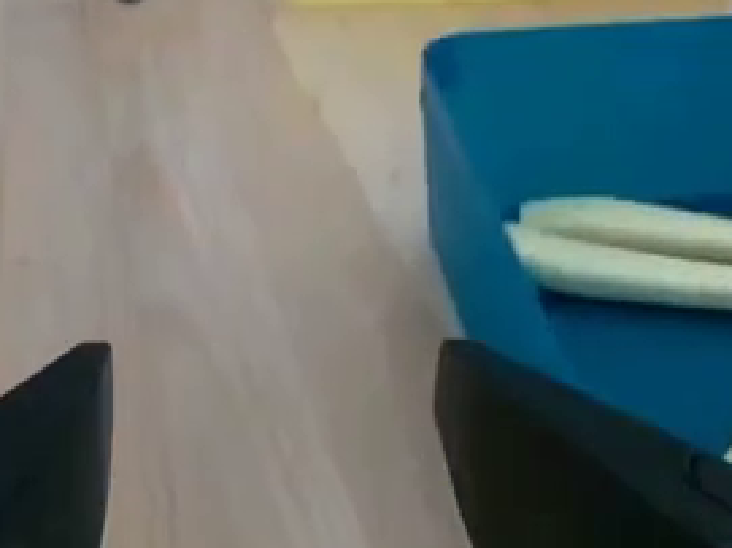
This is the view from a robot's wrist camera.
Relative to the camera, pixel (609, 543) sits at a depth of 77 mm.
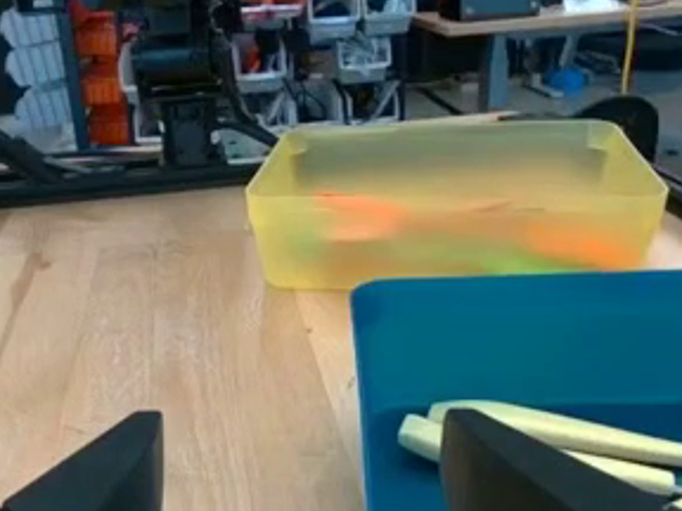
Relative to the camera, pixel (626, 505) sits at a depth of 78 mm.
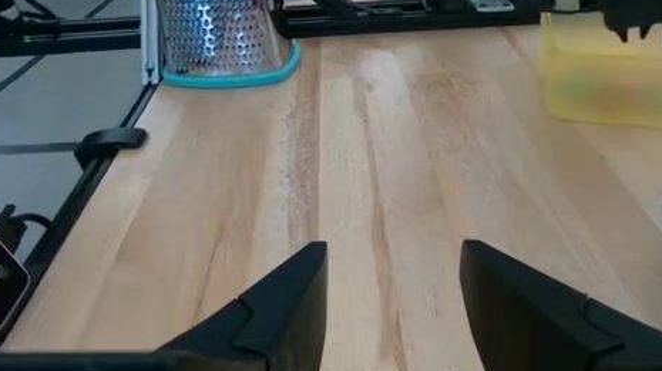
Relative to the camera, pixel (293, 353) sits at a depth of 71 mm.
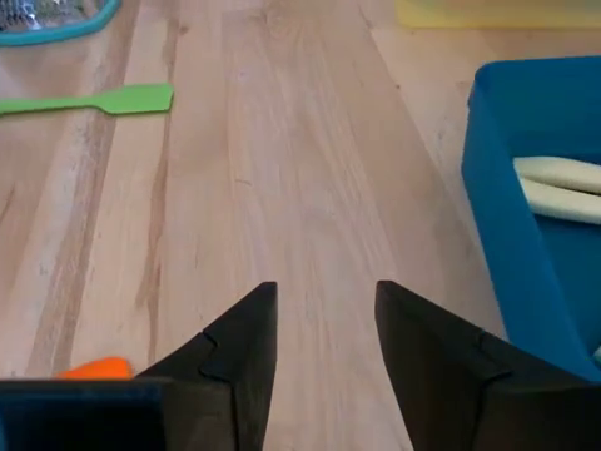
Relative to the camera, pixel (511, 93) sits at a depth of 244 mm.
